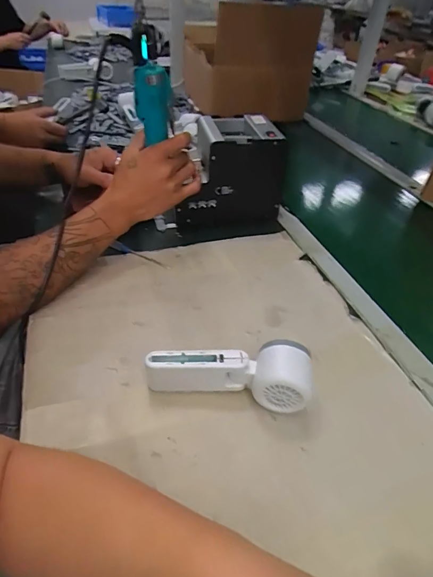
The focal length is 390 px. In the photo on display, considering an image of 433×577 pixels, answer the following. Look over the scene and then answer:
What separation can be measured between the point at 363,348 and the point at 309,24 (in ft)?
2.636

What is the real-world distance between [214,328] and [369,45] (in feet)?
4.539

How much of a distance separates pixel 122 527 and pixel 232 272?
390mm

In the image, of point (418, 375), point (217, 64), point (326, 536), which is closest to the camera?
point (326, 536)

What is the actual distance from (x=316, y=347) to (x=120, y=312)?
9.78 inches

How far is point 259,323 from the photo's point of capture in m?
0.498

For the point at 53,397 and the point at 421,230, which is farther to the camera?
the point at 421,230

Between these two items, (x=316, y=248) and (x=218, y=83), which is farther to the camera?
(x=218, y=83)

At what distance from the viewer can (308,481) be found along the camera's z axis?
353 mm

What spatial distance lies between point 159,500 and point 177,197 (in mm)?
410

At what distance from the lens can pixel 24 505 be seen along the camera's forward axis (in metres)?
0.241

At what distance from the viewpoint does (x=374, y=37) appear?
4.513 feet

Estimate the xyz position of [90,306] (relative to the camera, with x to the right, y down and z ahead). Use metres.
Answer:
(-0.164, 0.023, 0.513)

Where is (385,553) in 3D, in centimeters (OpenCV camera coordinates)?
(13.1, 20.5, 30.4)

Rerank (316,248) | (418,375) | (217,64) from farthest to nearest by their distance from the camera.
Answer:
(217,64), (316,248), (418,375)

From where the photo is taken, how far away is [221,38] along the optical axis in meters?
0.916

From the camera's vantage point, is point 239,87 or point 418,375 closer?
point 418,375

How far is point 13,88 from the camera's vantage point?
5.490 ft

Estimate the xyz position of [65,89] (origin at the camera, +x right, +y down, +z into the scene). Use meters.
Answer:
(-0.493, -0.649, 1.280)

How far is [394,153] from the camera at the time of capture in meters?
1.421

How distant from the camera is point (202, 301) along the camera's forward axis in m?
0.527

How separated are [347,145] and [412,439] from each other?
97.9cm

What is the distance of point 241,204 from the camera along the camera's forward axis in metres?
0.656
